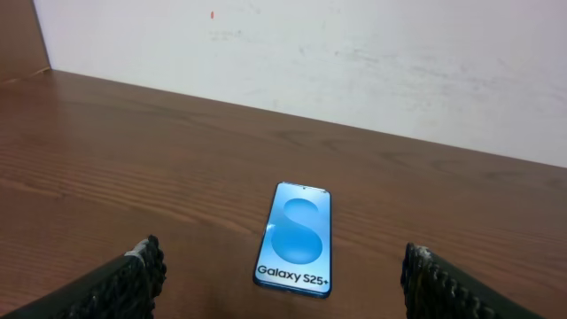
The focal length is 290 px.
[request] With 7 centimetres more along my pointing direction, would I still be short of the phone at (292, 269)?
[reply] Yes.
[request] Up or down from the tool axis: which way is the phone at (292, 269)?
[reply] Down.
